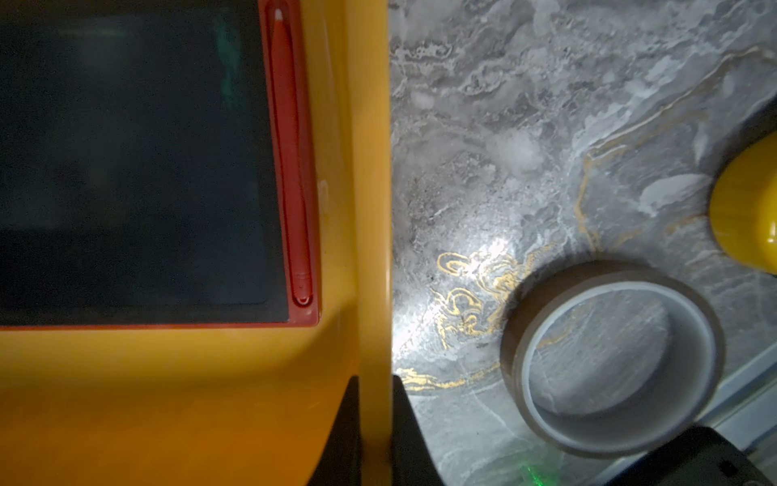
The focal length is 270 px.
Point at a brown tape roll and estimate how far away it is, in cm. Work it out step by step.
Position in the image: (637, 426)
Edge pixels: (570, 267), (657, 445)
Size in the image = √((657 - 570)² + (445 - 267)²) = 198 px
Physical size ≈ 9.5 cm
Distance from the camera = focal length · physical size / size in the image = 270 · 9.5 / 198 = 13.0 cm
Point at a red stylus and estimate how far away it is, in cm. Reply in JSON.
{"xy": [281, 58], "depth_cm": 11.5}
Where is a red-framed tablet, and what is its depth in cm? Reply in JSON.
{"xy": [184, 244], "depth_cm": 13.8}
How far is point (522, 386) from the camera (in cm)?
12.8
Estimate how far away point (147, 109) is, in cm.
12.5
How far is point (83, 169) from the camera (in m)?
0.13
